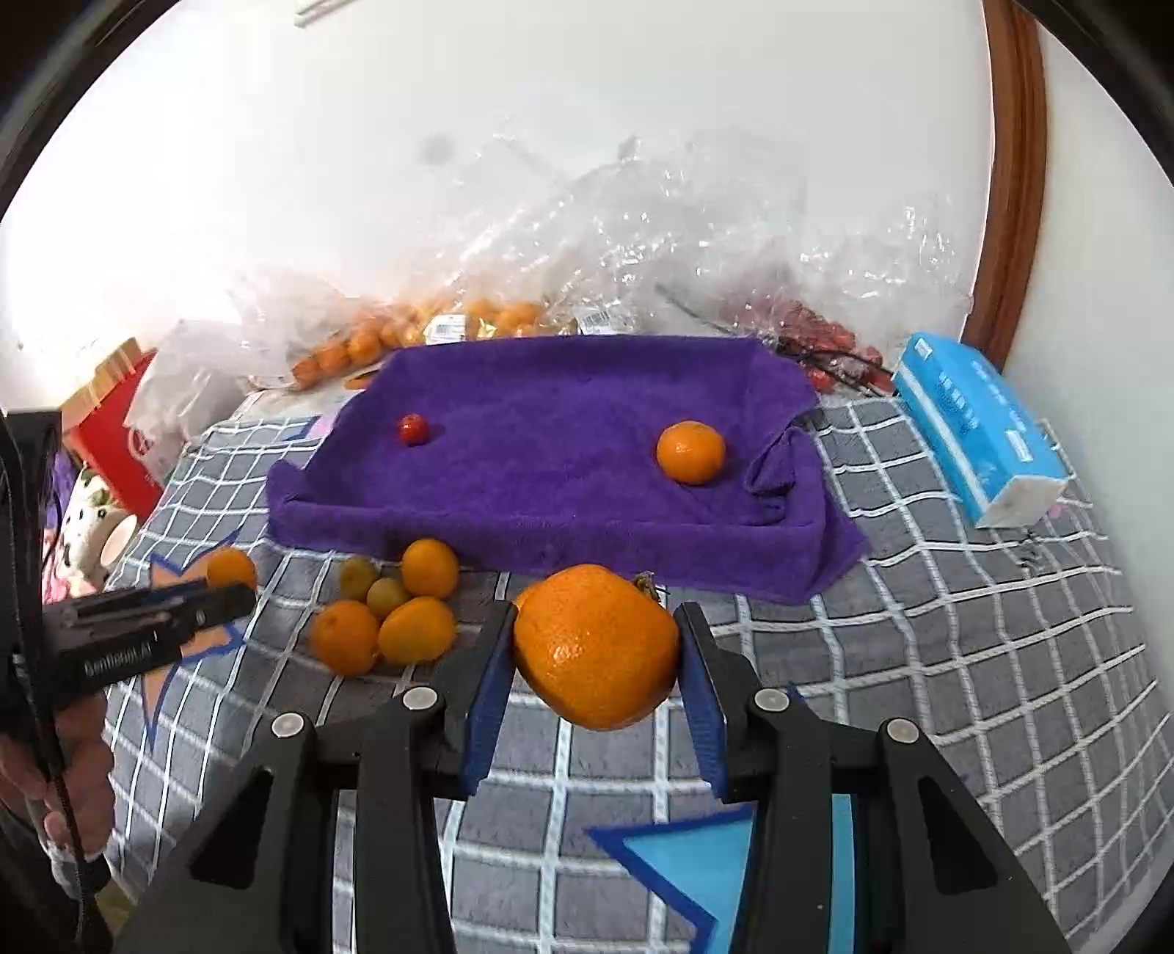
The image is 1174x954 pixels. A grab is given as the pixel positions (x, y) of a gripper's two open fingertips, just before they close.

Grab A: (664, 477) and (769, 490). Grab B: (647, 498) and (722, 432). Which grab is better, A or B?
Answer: B

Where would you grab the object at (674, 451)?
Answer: [[640, 456], [741, 472]]

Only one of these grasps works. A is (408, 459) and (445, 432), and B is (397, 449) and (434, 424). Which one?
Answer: B

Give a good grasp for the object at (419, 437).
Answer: [[380, 452], [453, 420]]

